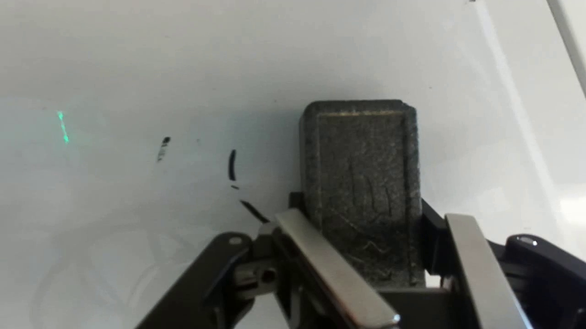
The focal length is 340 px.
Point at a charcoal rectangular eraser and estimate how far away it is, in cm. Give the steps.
Pixel: (357, 133)
Edges: (304, 196), (420, 191)
Size in the image = sqrt((420 - 304)**2 + (196 - 191)**2) = 116 px
Physical size ~ 4.8 cm
Depth = focal length * physical size / size in the image = 340 * 4.8 / 116 = 14.1 cm
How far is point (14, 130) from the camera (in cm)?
16.2
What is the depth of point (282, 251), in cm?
11.2
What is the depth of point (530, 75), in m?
0.18
